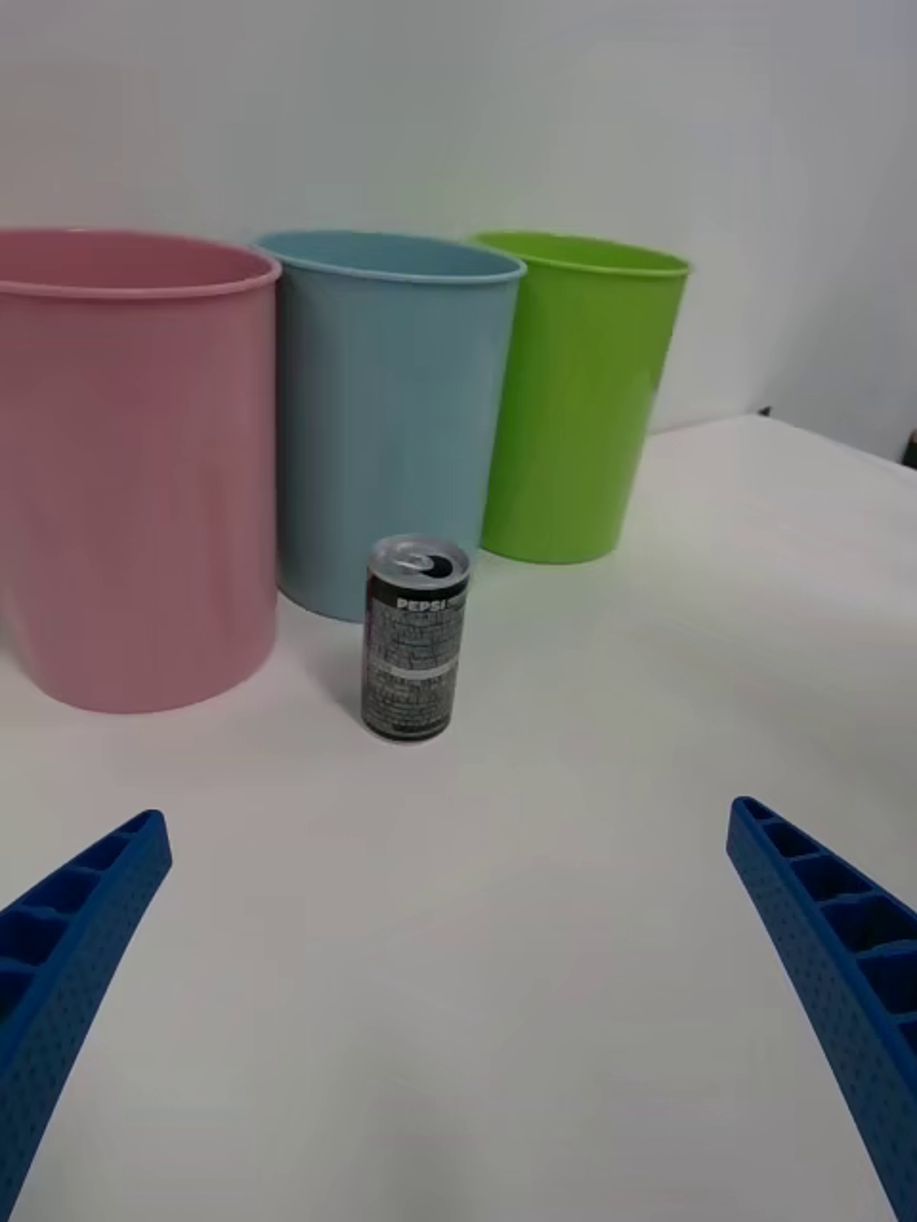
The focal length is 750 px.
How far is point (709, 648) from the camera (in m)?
0.517
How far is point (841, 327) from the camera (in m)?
1.007
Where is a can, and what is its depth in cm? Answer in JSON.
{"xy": [413, 640], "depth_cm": 37.5}
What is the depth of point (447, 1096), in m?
0.261
